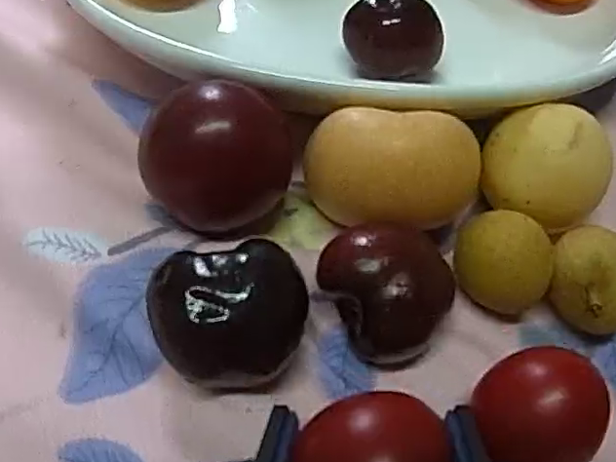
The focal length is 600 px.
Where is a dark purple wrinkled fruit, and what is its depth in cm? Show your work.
Position in the image: (230, 312)
Opposite edges: (152, 332), (308, 303)
Span in the image = √((308 − 152)² + (332 − 303)²) = 159 px
True span ≈ 3.5 cm
Depth = focal length × true span ÷ span in the image = 600 × 3.5 ÷ 159 = 13.2 cm
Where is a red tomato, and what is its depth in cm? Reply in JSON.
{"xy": [370, 461], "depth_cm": 10.1}
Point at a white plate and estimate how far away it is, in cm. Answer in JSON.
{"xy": [262, 21], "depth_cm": 20.8}
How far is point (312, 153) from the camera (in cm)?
14.7
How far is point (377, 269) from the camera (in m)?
0.132
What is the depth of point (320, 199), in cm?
15.1
